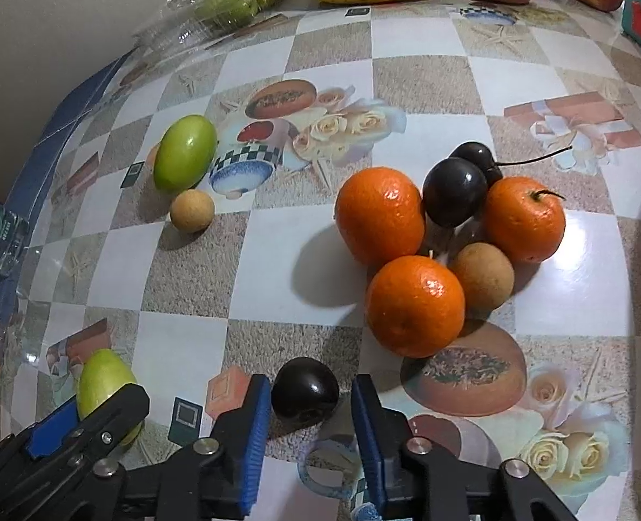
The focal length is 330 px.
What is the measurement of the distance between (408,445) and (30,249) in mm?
410

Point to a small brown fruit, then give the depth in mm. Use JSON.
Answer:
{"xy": [481, 271], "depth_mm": 110}

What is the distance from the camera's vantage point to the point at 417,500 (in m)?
0.06

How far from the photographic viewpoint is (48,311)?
0.21m

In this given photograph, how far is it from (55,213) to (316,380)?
34.0 cm

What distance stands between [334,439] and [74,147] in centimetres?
41.4

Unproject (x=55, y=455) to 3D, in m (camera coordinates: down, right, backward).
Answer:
(0.068, -0.098, -0.076)

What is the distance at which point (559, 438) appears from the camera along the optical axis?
92 millimetres

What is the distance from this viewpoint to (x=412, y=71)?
0.19 meters

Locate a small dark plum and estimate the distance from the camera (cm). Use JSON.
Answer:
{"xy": [304, 391], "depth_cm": 11.3}

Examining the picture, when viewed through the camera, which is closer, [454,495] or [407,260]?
[454,495]

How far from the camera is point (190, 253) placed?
0.18 meters

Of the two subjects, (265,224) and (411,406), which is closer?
(411,406)

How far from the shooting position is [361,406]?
9.6cm

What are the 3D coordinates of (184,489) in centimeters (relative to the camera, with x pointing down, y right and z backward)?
(4.8, -2.9, -5.4)

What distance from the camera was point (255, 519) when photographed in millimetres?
112

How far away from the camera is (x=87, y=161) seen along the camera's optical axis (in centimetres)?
27.9

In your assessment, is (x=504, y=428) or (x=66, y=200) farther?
(x=66, y=200)

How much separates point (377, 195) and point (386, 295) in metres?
0.04
